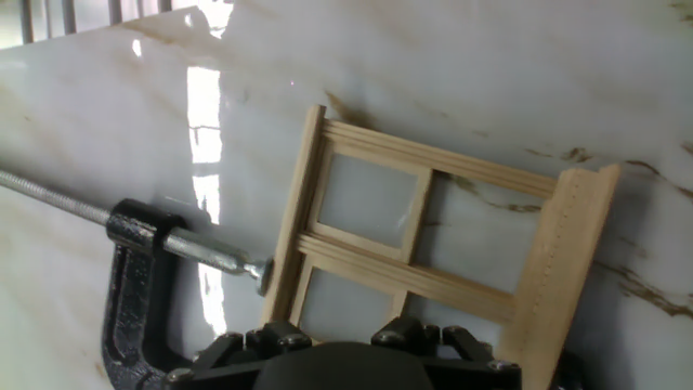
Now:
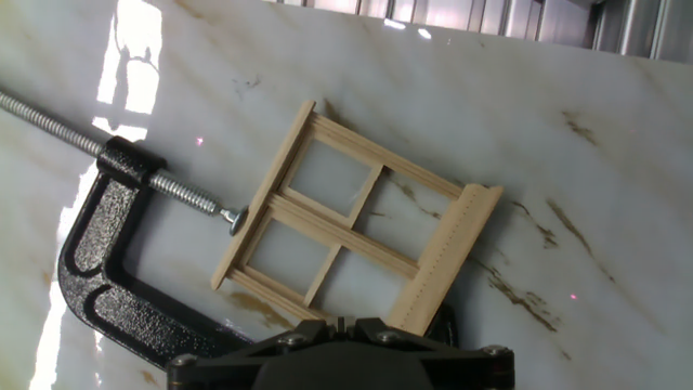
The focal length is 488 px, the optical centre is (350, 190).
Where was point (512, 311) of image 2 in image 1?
[670, 325]
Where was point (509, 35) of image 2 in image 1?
out of view
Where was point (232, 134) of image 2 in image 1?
[238, 168]
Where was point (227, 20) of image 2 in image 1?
[203, 36]
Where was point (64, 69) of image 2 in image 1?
[68, 144]
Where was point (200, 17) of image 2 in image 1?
[176, 44]
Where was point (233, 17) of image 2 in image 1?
[208, 31]
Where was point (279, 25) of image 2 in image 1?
[258, 21]
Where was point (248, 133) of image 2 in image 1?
[255, 161]
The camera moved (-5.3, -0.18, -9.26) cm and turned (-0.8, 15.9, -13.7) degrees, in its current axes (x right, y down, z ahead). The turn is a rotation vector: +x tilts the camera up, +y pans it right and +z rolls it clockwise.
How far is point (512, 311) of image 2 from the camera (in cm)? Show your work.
In image 1: (670, 325)
Lens distortion: small
With the camera's turn undone = (670, 325) rotated by (0.8, -15.9, 13.7) degrees = (469, 351)
Parallax in x = 469 - 512 = -43 px
Pixels from centre = 469 - 350 = 119 px
Depth = (focal length * move right - pixels from centre * move ahead) / parallax = (488 * (-5.3) - 119 * (-9.26)) / (-43) = (-2586.4 - (-1101.94)) / (-43) = -1484.46 / (-43) = 34.5 cm
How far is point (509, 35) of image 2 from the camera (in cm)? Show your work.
In image 1: out of view, so can't triangulate
Depth by eye ≈ 34.4 cm
